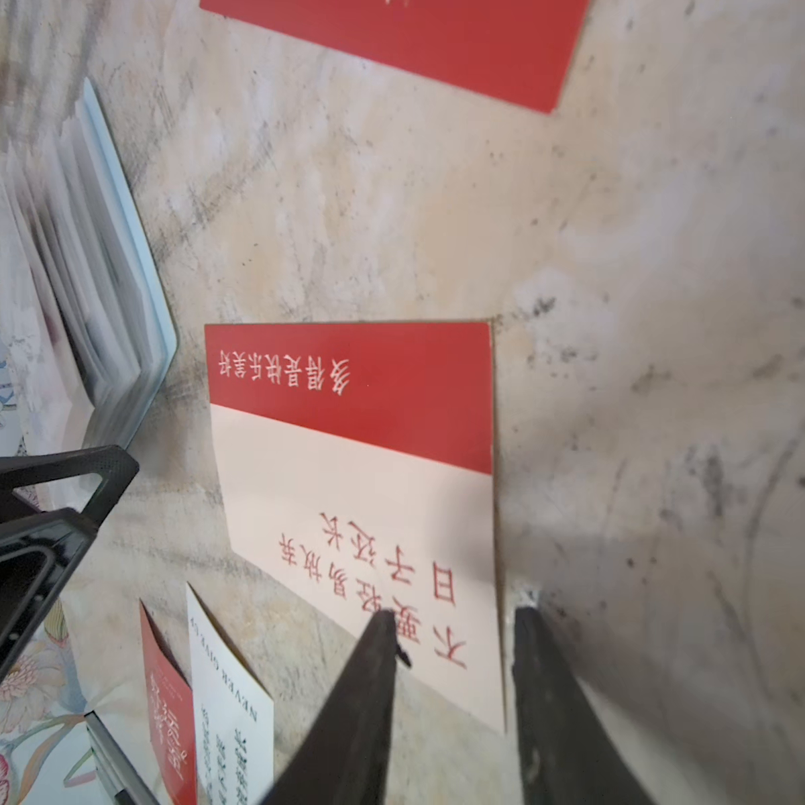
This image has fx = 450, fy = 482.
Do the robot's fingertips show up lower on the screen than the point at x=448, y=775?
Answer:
no
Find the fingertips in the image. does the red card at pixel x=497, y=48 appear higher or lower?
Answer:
higher
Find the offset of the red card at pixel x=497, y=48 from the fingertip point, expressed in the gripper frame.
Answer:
right: 0.7 cm; up: 10.3 cm; forward: 3.8 cm
